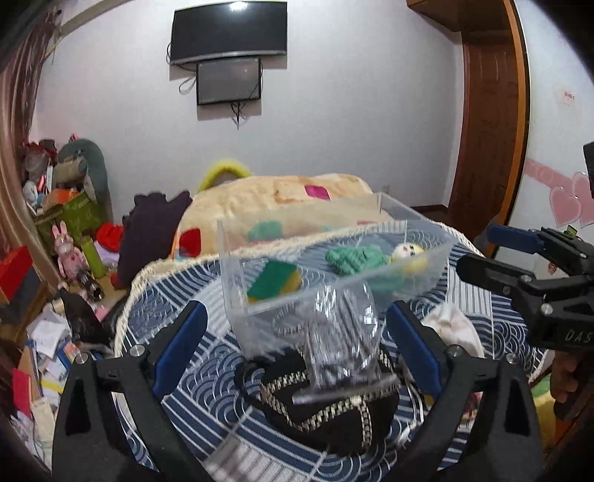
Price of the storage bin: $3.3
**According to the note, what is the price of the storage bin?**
The storage bin is priced at $3.3.

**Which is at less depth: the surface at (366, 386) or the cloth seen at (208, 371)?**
The surface at (366, 386).

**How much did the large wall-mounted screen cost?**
The photo can't tell us what the screen cost.

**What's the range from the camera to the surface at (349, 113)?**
1436 millimetres.

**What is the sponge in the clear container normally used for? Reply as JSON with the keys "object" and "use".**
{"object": "sponge", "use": "cleaning and scrubbing"}

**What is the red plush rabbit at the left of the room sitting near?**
The rabbit is pink, not red; it's near a green bottle.

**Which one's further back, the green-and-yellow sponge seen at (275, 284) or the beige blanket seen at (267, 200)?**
The beige blanket.

